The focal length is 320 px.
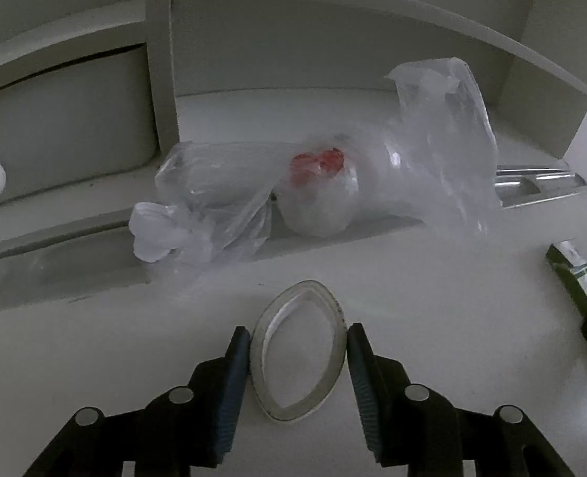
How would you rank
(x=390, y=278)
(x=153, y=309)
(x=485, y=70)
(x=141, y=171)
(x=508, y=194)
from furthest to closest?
1. (x=485, y=70)
2. (x=508, y=194)
3. (x=141, y=171)
4. (x=390, y=278)
5. (x=153, y=309)

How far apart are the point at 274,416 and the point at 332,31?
332 millimetres

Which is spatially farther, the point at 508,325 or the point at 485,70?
the point at 485,70

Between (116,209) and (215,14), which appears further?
(215,14)

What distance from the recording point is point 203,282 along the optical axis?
0.483 feet

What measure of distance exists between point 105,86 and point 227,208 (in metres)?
0.103

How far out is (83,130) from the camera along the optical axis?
0.517ft

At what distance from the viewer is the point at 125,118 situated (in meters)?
0.164

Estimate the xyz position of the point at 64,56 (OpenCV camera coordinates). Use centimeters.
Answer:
(-11.4, -9.4, 11.1)

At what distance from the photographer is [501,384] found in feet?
0.400

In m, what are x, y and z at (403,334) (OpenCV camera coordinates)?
(0.052, 0.044, 0.139)

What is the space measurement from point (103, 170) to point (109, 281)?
0.286ft

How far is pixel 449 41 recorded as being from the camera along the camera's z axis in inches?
12.48

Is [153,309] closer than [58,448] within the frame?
No

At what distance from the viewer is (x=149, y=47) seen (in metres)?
0.129

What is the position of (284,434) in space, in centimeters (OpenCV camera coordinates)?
(-0.3, 7.3, 10.4)

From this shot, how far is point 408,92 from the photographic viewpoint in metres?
0.132

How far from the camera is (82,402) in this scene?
9.9 cm

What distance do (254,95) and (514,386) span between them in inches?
12.49

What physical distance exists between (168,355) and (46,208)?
14.0 centimetres

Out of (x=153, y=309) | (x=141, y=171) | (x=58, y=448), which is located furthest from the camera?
(x=141, y=171)

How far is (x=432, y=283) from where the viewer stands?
0.161 m
